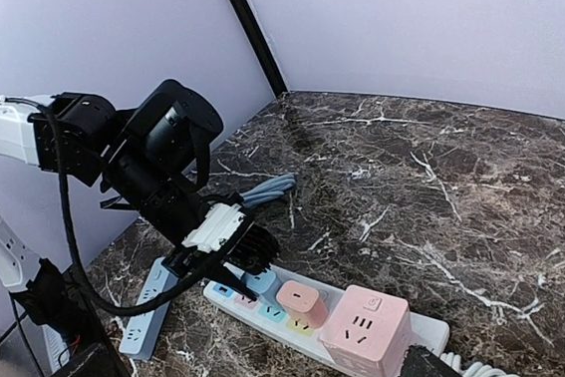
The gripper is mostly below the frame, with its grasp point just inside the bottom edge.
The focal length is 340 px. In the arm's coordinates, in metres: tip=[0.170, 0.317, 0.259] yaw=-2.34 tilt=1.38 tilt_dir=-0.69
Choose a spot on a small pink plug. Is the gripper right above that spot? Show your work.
Small pink plug: at (299, 299)
Where the gripper would land: below the image
Offset right in the image ≈ -0.034 m
Offset up in the image ≈ 0.151 m
Image right, in the arm's axes = (cos(yaw), sin(yaw)) = (cos(-2.34), sin(-2.34)) = (-0.696, -0.718)
Image up, in the arm's axes = (-sin(yaw), cos(yaw)) = (0.718, -0.696)
Move = offset right * image right + offset up * image up = -0.034 * (-0.696, -0.718) + 0.151 * (0.718, -0.696) = (0.132, -0.081) m
New position = tip + move = (0.170, 0.317) + (0.132, -0.081) = (0.302, 0.236) m
Distance to move = sqrt(0.132^2 + (-0.081)^2) = 0.155 m
Lined up (within 0.02 m)? 0.155 >= 0.02, so no
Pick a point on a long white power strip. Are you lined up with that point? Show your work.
Long white power strip: at (270, 320)
Where the gripper would land: below the image
Offset right in the image ≈ -0.079 m
Offset up in the image ≈ 0.163 m
Image right, in the arm's axes = (cos(yaw), sin(yaw)) = (cos(-2.34), sin(-2.34)) = (-0.696, -0.718)
Image up, in the arm's axes = (-sin(yaw), cos(yaw)) = (0.718, -0.696)
Move = offset right * image right + offset up * image up = -0.079 * (-0.696, -0.718) + 0.163 * (0.718, -0.696) = (0.172, -0.057) m
New position = tip + move = (0.170, 0.317) + (0.172, -0.057) = (0.342, 0.260) m
Distance to move = sqrt(0.172^2 + (-0.057)^2) = 0.181 m
Lined up (within 0.02 m)? 0.181 >= 0.02, so no
